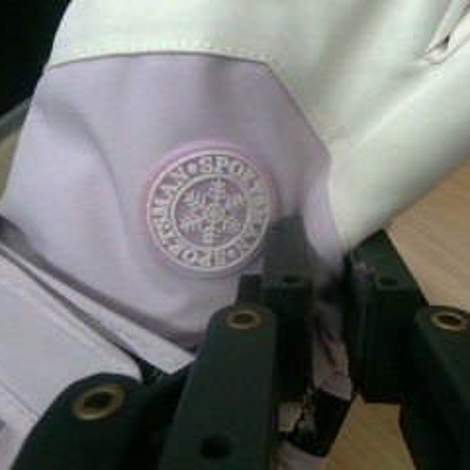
A grasp on the round snowflake badge requires a jaw opening of about 2.5 cm.
